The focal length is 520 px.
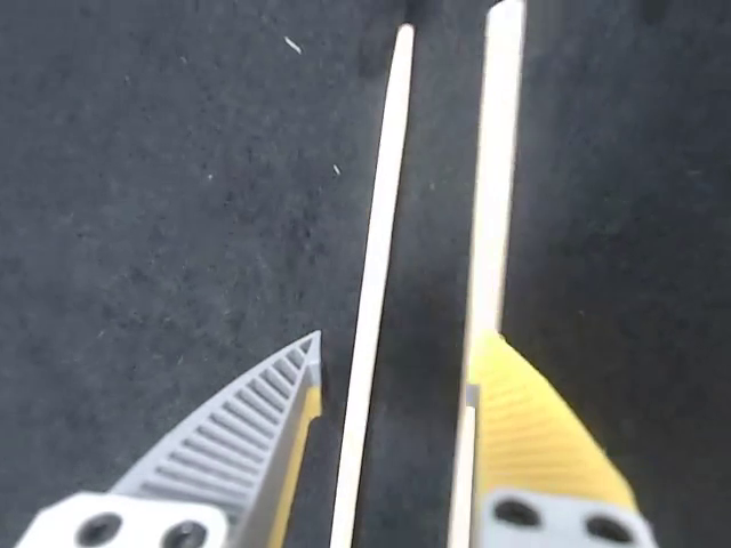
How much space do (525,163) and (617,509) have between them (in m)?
0.08

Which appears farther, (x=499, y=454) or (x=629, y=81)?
(x=629, y=81)

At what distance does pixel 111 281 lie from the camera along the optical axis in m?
0.14

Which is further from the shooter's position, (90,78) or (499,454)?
(90,78)

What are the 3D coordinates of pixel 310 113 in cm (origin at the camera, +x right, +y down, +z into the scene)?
(-1.1, -3.8, 13.0)

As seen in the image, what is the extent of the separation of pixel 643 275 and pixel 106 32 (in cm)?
14.4

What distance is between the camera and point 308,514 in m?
0.14

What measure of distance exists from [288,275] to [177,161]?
4.1 cm

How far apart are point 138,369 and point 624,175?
0.13 m

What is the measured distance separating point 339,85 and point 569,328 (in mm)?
82

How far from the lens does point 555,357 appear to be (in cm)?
12.9

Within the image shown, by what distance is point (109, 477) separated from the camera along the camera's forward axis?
5.92 inches

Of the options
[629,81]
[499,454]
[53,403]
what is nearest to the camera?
[499,454]

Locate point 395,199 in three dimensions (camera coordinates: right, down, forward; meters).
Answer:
(0.011, -0.017, 0.129)

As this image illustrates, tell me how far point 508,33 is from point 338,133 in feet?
0.15

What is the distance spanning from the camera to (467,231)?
126mm

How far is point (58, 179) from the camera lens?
138 mm

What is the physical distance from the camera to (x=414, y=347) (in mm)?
132

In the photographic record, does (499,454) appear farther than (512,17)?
No

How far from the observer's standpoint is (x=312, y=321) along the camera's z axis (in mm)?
137

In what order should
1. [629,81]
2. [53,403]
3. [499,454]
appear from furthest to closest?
[53,403] → [629,81] → [499,454]

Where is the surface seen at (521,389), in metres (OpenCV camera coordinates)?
(0.035, 0.025, 0.107)

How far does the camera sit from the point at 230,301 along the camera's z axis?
139 mm
